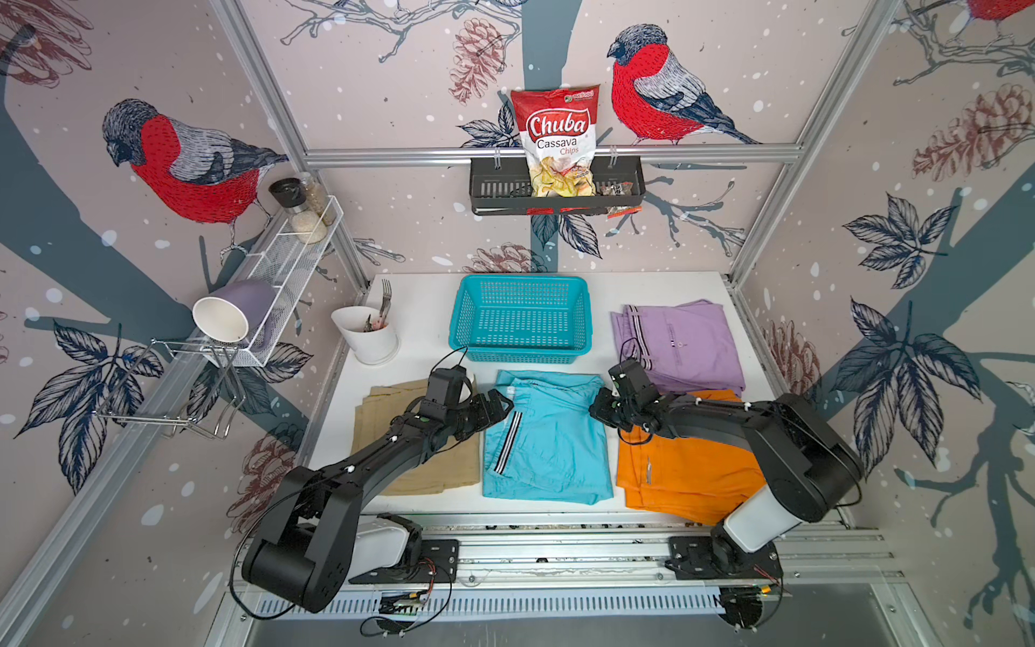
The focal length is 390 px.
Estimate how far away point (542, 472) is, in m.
0.84
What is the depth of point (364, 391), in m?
0.98
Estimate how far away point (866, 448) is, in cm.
80.9
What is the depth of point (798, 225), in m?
0.99
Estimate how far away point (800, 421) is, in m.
0.49
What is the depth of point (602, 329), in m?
1.11
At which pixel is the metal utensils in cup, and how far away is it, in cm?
(380, 322), 102.0 cm
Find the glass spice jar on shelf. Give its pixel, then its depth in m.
(321, 205), 0.879 m
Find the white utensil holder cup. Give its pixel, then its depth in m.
(351, 322), 1.017 m
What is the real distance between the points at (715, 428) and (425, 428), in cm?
44.7
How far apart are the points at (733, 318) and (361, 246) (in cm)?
112.5
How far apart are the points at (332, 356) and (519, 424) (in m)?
0.59
